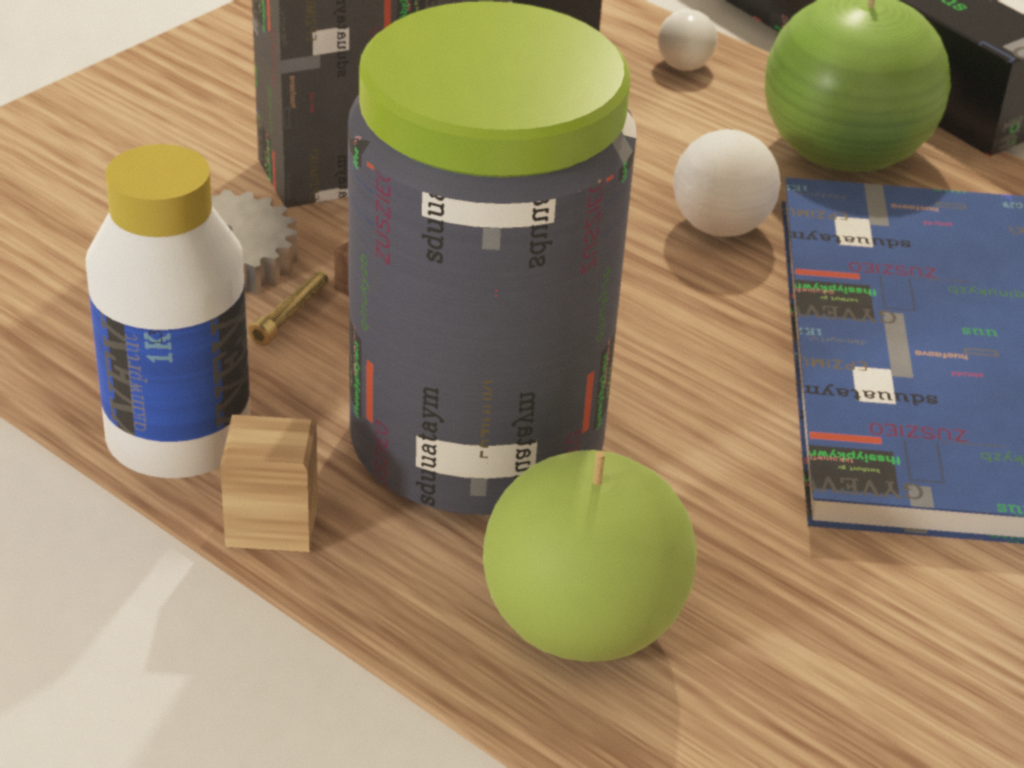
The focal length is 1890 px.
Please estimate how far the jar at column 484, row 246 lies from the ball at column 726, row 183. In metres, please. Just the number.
0.194
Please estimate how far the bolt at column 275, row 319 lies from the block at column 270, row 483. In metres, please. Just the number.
0.110
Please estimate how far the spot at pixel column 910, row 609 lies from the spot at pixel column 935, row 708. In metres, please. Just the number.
0.039
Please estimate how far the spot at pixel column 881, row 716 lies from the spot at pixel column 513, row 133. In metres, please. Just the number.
0.193
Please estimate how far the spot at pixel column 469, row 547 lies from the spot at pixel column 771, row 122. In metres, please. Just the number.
0.286
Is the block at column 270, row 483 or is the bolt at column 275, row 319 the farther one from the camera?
bolt
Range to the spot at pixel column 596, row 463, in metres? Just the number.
0.514
